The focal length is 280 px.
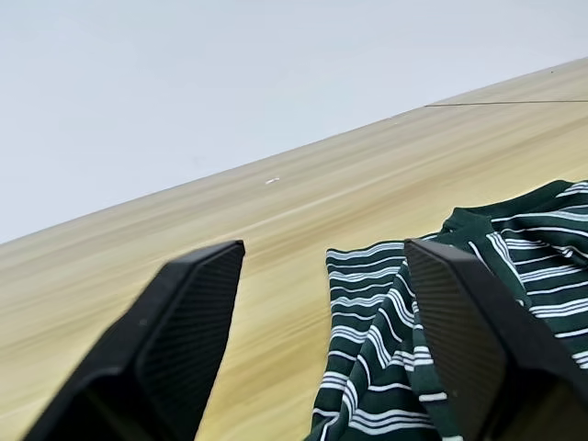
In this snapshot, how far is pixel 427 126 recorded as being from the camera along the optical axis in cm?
60.1

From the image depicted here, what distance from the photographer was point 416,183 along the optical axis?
0.385 meters

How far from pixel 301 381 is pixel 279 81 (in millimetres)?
571

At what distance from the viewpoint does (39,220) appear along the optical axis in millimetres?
547

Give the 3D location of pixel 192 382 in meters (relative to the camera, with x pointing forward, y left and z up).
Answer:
(0.064, 0.025, -0.034)

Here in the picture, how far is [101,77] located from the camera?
0.478m

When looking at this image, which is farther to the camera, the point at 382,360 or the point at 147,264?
the point at 147,264

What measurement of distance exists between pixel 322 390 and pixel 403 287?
0.096m

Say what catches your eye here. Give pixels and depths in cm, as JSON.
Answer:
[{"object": "plain light wall", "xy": [184, 73], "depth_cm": 51.6}]

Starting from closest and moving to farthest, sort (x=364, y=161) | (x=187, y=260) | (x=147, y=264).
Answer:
(x=187, y=260), (x=147, y=264), (x=364, y=161)

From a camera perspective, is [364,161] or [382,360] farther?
[364,161]

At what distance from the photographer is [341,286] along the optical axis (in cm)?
24.0

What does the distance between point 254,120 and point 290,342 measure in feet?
1.669

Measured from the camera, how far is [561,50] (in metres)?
0.705

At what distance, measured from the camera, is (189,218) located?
0.469 m

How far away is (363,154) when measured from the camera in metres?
0.536

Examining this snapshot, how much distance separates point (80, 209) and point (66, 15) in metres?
0.334

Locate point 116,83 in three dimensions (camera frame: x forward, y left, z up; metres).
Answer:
(0.487, 0.326, 0.268)
